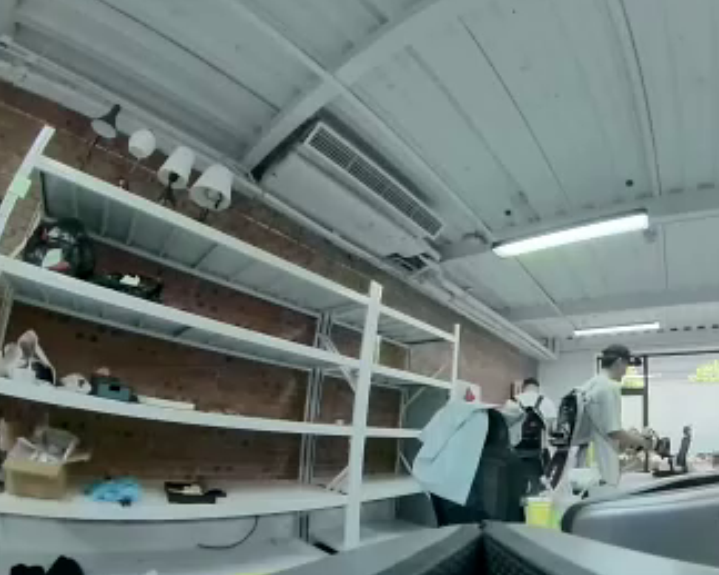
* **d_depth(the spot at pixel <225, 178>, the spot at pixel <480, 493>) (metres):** 0.83
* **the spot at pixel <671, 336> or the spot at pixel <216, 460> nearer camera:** spot at pixel <216, 460>
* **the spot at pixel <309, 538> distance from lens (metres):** 2.07
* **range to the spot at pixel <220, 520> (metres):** 1.84
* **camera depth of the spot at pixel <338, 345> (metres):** 2.80
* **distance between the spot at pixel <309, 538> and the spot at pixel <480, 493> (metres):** 1.71
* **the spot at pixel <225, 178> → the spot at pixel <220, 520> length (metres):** 1.96
